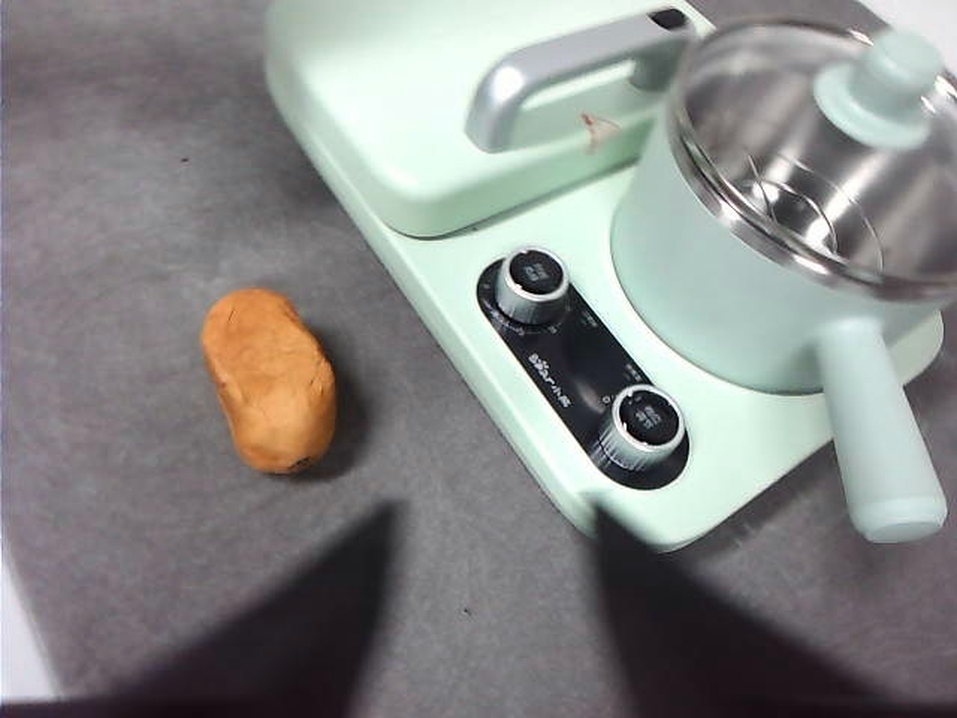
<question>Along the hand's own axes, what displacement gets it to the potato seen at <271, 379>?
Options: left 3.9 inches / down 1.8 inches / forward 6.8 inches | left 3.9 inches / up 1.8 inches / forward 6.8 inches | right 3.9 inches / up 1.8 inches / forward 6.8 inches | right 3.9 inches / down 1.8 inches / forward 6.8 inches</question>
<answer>left 3.9 inches / down 1.8 inches / forward 6.8 inches</answer>
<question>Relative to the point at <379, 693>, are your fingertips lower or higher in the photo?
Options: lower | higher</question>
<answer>higher</answer>
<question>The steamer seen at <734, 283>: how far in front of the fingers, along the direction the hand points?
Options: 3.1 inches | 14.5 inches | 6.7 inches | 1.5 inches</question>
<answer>6.7 inches</answer>
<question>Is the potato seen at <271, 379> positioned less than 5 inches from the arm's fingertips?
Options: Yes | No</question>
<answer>No</answer>
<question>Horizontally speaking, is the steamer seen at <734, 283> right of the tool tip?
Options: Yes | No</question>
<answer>Yes</answer>
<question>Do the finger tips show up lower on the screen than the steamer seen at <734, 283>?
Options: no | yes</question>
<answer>yes</answer>
